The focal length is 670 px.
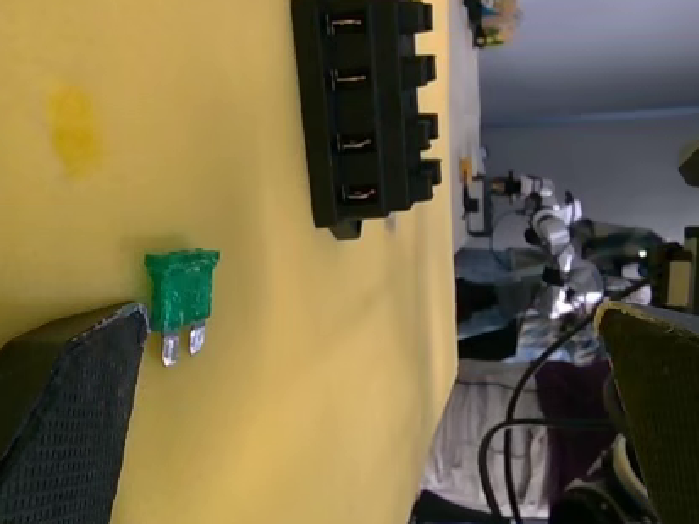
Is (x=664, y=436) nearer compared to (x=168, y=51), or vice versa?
(x=664, y=436)

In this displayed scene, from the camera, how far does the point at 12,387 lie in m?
0.066

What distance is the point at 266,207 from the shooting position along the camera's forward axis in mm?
162

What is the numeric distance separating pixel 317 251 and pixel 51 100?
124 mm

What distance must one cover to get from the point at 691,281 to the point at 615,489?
0.191m

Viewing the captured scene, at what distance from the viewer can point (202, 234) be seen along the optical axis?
12.7cm

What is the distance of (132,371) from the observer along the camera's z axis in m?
0.088

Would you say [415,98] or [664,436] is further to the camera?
[415,98]

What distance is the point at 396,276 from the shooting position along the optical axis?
13.10 inches

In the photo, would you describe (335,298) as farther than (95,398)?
Yes

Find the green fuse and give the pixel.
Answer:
(183, 291)

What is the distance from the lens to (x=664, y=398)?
8.6 cm

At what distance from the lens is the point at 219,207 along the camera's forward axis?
0.441 feet

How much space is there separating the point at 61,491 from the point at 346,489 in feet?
0.570

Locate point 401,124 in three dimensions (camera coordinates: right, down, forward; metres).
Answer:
(0.015, -0.041, 0.196)

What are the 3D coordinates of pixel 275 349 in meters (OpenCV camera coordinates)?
(-0.019, 0.021, 0.167)

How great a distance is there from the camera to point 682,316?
0.093 meters

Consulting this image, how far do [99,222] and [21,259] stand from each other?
0.65 inches
